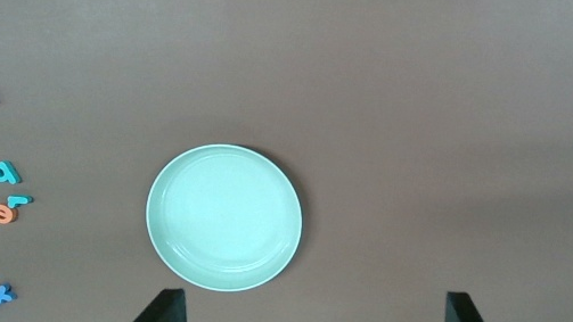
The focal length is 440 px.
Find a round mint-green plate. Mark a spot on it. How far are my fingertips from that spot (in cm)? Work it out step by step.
Where the fingertips would meet: pixel (320, 302), depth ≈ 16.4 cm
Round mint-green plate: pixel (223, 208), depth ≈ 57.8 cm
Ahead = object depth − fingertip depth = 57.8 − 16.4 = 41.4 cm
Right of the fingertips ≈ -15.4 cm
Down from the fingertips ≈ 2.8 cm
Distance = √(ahead² + right² + down²) = √(41.4² + (-15.4)² + 2.8²) = 44.3 cm
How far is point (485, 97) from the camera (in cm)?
56.4
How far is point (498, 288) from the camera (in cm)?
61.4
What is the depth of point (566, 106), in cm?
56.8
